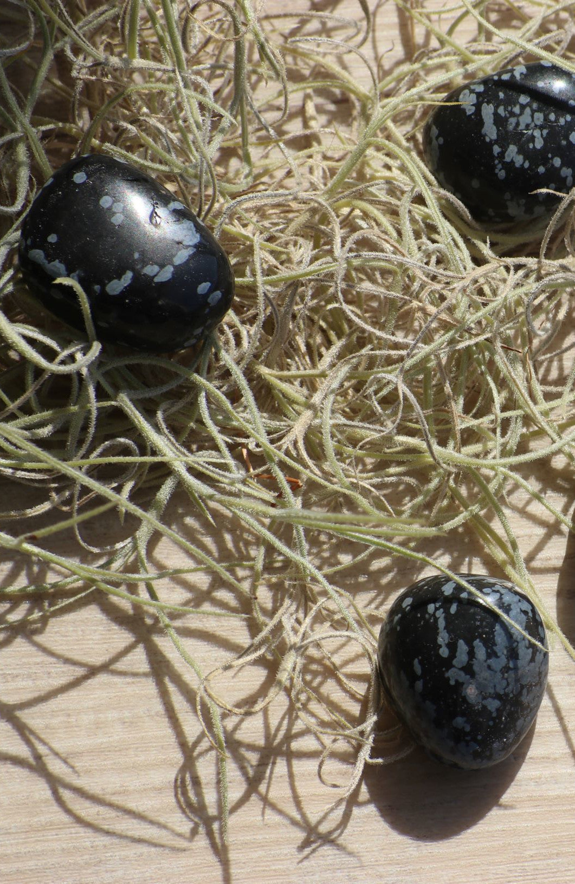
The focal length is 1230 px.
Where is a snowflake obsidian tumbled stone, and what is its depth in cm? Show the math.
Location: (124, 257)
Endpoints: (37, 196), (218, 322)
Span in pixels = √((218 - 37)² + (322 - 196)²) = 221 px
True span ≈ 2.5 cm
Distance = focal length × true span / span in pixels = 1230 × 2.5 / 221 = 13.9 cm
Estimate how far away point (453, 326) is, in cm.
15.5
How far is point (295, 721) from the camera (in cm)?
15.2
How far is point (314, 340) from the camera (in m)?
0.159
